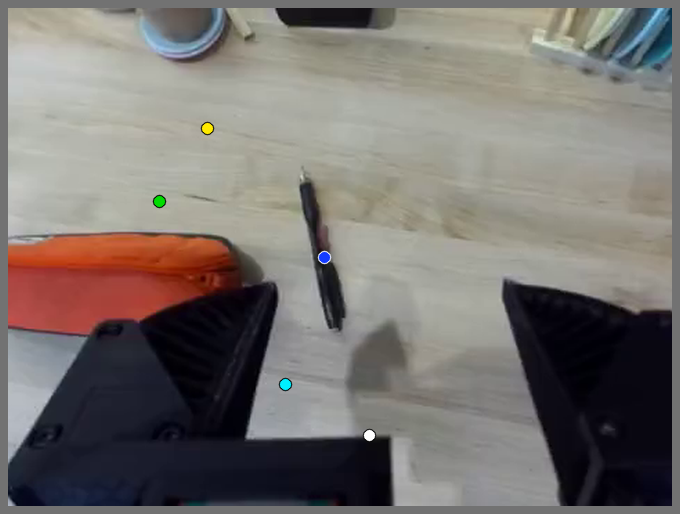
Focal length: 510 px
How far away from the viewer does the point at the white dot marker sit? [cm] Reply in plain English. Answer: Estimated at 39.0 cm.
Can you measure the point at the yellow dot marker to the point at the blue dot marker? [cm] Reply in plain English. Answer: They're about 16.9 cm apart.
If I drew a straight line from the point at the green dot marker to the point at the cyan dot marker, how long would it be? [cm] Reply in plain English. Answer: Roughly 19.9 cm.
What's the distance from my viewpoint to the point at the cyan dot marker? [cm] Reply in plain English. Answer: Maybe 41.0 cm.
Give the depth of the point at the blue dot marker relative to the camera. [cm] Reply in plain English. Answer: It's roughly 42.2 cm from the lens.
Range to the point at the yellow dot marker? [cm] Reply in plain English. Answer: The camera is 47.5 cm from the point at the yellow dot marker.
